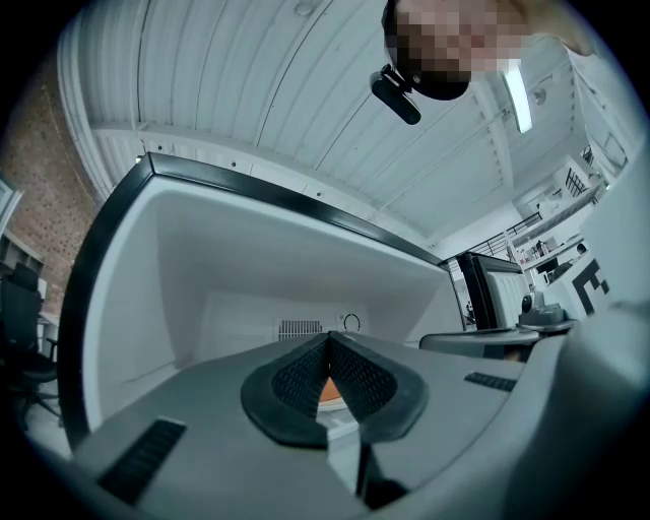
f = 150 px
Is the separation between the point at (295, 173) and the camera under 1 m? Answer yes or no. No
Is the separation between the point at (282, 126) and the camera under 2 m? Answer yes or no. Yes
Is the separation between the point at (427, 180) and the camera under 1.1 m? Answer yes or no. No
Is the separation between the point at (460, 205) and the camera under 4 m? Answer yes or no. Yes
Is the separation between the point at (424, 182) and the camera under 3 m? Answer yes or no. Yes
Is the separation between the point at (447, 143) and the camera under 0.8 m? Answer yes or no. No
